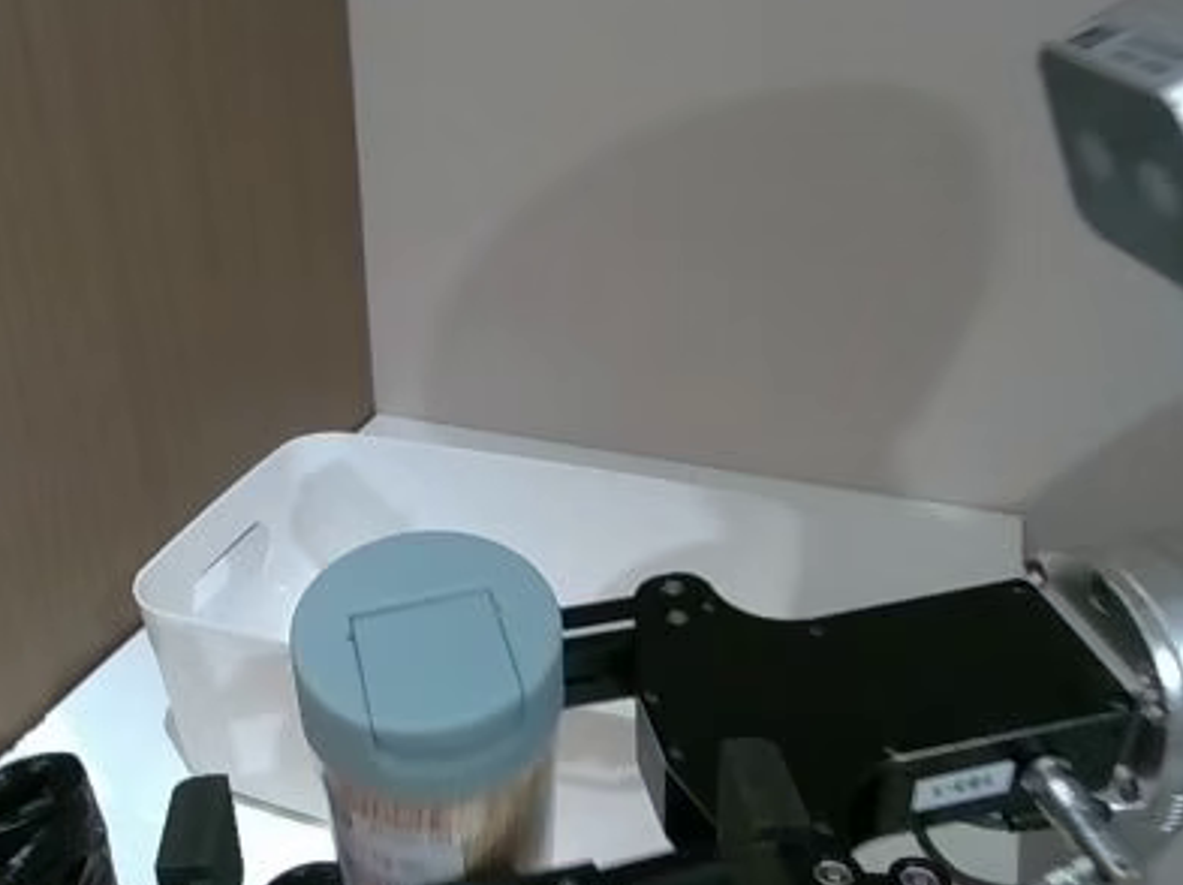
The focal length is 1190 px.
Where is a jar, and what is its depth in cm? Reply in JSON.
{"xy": [428, 642], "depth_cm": 21.8}
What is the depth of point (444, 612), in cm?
22.4
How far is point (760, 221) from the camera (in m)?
0.789
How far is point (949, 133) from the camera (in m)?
0.721
